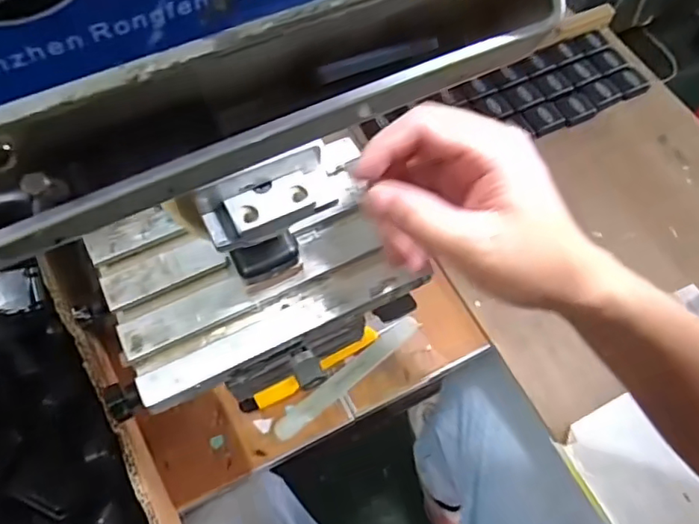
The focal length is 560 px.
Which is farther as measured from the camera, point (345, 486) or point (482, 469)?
point (345, 486)

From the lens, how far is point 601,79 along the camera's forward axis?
0.710 metres

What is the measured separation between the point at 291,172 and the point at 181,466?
1.174ft

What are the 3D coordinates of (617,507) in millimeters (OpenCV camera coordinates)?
(239, 219, 496)

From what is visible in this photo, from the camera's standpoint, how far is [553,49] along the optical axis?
0.735 metres

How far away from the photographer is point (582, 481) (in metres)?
0.504

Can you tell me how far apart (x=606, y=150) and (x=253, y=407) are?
0.498 meters

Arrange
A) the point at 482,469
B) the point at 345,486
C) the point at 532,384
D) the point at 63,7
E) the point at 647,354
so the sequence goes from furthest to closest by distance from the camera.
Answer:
the point at 345,486
the point at 482,469
the point at 532,384
the point at 647,354
the point at 63,7

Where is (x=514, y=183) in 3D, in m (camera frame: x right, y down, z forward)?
(0.083, -0.040, 0.281)

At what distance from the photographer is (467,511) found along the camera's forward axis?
0.626 m

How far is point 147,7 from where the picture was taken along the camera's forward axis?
0.314ft

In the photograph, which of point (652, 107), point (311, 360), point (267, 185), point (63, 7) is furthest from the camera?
point (652, 107)

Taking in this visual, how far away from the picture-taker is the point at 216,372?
1.061ft

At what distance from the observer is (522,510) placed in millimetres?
588

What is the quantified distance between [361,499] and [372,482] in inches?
1.56

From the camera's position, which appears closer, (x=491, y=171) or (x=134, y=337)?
(x=491, y=171)

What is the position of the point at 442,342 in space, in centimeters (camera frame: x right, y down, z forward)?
(9.6, 8.3, 57.3)

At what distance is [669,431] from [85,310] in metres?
0.392

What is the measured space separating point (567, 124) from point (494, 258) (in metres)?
0.486

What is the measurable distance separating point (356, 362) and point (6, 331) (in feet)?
0.993

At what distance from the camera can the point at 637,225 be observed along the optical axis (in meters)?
0.630

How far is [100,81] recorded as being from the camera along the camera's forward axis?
4.01 inches

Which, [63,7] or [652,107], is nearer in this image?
[63,7]
